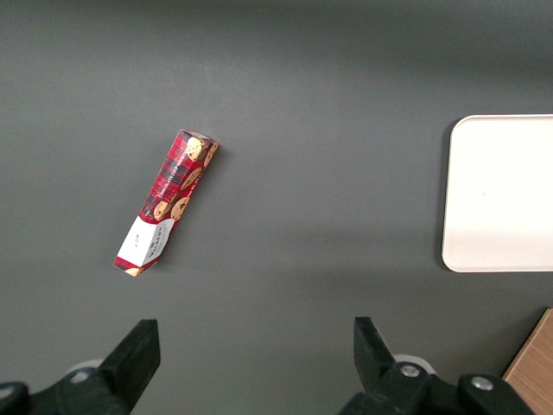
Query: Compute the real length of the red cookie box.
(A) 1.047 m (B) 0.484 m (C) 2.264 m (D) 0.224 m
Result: D
